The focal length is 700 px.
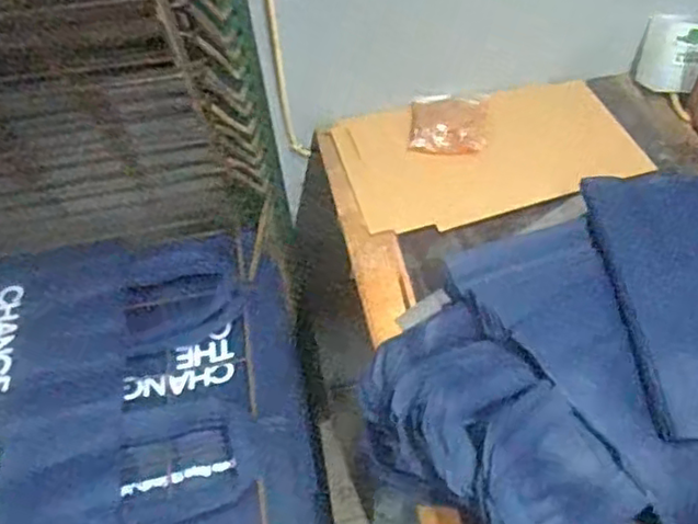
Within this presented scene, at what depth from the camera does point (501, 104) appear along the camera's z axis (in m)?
1.002

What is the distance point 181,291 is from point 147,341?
0.073m

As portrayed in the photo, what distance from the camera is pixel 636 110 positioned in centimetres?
101.8

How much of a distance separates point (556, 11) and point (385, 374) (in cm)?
74.4

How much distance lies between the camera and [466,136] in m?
0.968

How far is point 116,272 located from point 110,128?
0.190 metres

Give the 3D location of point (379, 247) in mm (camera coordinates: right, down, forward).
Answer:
(40, -19, 888)

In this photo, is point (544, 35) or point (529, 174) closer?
point (529, 174)

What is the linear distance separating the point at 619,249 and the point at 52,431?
25.39 inches

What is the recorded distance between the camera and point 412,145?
97.4 cm

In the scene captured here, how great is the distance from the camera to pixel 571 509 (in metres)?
0.592

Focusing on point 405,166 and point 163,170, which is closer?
point 163,170

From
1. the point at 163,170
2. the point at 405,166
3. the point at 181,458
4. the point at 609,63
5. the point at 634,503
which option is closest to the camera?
the point at 634,503

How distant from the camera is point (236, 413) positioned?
0.771 metres

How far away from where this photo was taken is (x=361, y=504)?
1.331m

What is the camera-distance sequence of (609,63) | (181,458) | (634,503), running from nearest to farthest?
(634,503) < (181,458) < (609,63)

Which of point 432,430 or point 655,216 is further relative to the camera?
point 655,216

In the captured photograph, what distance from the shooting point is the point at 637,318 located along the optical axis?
70.1cm

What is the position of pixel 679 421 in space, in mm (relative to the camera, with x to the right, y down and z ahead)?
(304, 147, 624)

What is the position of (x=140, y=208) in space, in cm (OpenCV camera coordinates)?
(-25.8, -6.7, 90.1)

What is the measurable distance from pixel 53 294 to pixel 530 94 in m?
0.695

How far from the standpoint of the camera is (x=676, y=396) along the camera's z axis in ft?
2.093

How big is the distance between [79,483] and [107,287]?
24.8 cm
